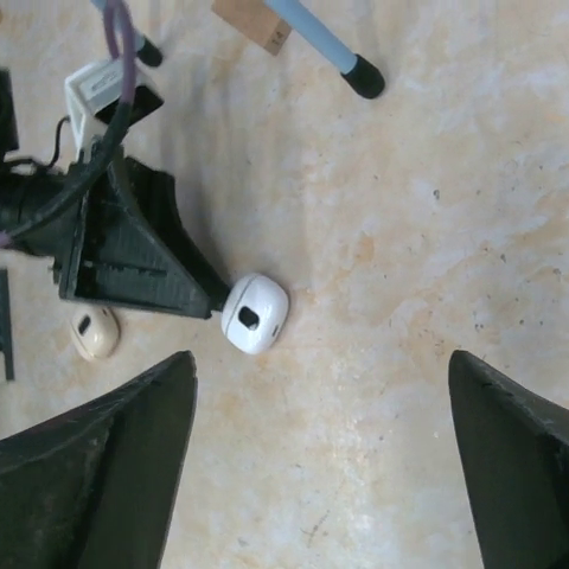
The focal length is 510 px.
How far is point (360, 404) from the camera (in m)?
0.330
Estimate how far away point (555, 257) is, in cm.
27.3
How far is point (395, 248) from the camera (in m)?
0.324
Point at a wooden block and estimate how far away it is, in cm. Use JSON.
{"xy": [263, 30], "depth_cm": 37.4}
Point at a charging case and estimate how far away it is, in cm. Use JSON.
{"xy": [253, 319], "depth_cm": 35.3}
